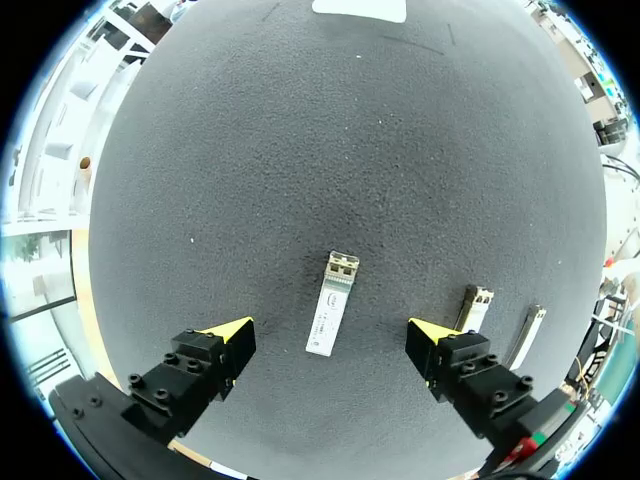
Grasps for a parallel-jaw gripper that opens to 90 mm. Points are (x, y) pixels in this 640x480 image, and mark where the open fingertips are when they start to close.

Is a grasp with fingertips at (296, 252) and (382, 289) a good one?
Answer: Yes

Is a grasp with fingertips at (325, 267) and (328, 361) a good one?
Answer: No

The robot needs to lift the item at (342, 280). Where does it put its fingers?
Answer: [[297, 299], [363, 315]]

